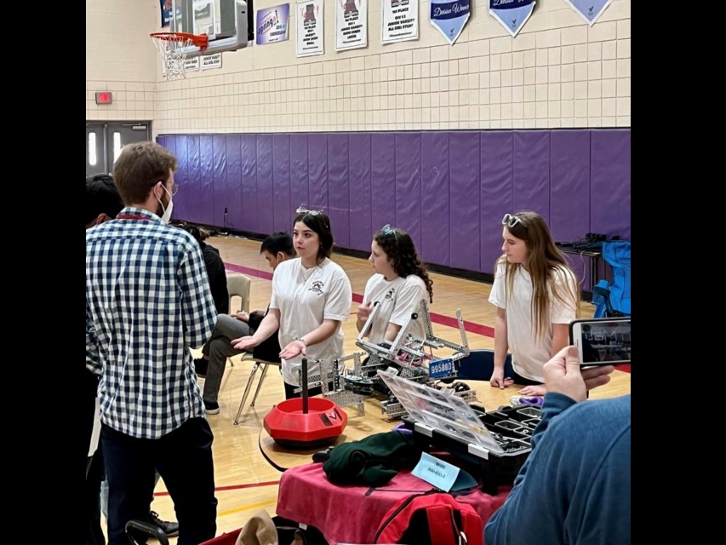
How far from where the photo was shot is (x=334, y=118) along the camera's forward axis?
14.8 meters

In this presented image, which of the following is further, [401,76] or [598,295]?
[401,76]

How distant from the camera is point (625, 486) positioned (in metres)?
1.41

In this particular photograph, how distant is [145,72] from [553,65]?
458 inches

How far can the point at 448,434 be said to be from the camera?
306 cm

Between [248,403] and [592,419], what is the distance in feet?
18.4

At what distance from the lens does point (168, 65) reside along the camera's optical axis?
18.0 m

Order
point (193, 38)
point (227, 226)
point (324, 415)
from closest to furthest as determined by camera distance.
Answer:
point (324, 415) → point (193, 38) → point (227, 226)

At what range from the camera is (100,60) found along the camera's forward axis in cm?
1903

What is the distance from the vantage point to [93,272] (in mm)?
3046

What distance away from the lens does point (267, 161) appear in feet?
54.4

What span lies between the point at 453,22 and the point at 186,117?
866 cm

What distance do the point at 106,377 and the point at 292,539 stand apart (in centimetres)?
90

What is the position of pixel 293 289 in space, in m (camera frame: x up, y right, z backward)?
(-0.10, -0.41, -5.16)

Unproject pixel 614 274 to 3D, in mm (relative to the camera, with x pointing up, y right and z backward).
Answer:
(-24, 2801, -9773)

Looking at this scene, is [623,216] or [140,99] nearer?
[623,216]

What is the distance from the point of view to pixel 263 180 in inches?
660

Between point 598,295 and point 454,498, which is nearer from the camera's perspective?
point 454,498

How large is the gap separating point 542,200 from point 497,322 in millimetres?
6679

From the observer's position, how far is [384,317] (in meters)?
5.15

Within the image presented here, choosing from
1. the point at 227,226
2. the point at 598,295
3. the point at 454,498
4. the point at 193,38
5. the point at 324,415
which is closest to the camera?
the point at 454,498

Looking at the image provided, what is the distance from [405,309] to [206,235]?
2081 mm

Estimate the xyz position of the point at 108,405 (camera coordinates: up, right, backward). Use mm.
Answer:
(-482, -921, -3161)
